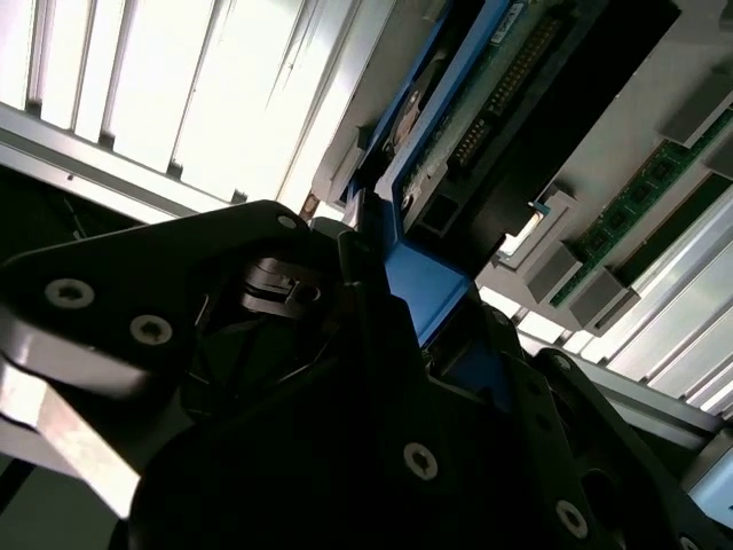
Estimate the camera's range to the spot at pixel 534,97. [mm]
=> approximately 102 mm
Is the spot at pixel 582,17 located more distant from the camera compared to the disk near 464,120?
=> no
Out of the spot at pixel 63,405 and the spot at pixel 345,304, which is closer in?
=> the spot at pixel 63,405
